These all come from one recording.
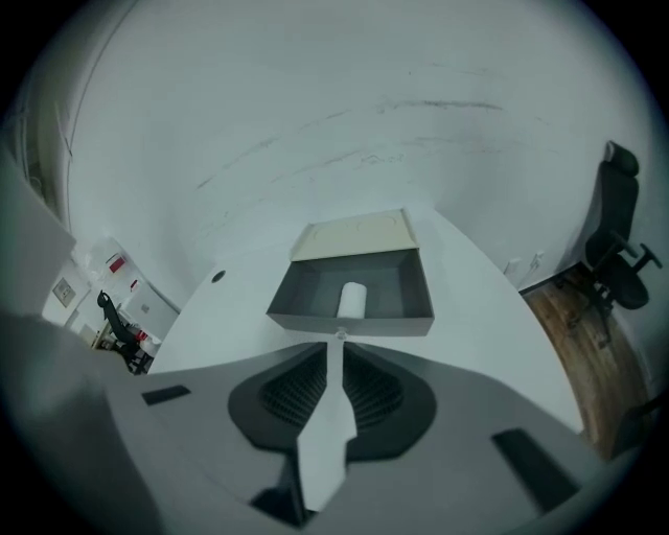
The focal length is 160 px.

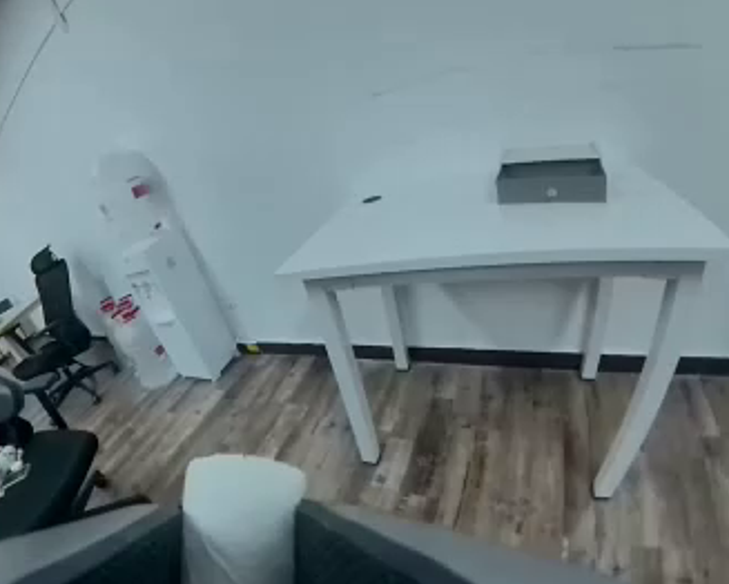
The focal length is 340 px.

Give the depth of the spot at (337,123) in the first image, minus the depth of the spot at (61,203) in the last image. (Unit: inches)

-44.4 inches

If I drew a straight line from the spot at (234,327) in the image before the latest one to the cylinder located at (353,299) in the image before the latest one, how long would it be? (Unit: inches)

10.7 inches

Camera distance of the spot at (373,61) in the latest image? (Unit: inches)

35.9 inches

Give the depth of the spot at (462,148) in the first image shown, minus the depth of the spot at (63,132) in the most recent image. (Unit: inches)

-35.0 inches

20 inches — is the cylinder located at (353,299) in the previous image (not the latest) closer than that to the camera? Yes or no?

yes

